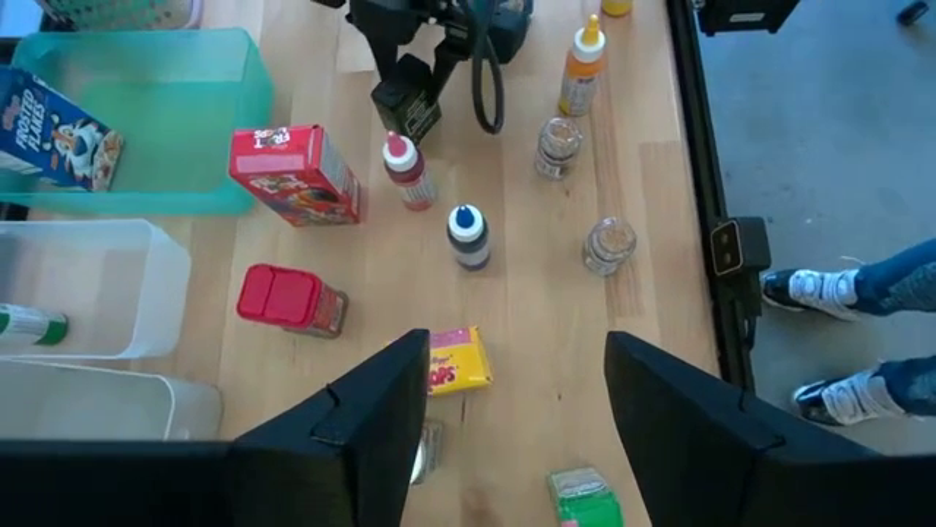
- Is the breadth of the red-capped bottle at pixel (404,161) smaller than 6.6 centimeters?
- yes
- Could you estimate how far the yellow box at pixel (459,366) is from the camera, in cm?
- About 32.0 centimeters from the camera.
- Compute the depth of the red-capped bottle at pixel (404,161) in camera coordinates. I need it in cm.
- That's 39.8 centimeters.
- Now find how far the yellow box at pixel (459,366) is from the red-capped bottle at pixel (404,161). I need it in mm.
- Best guess: 181 millimeters.
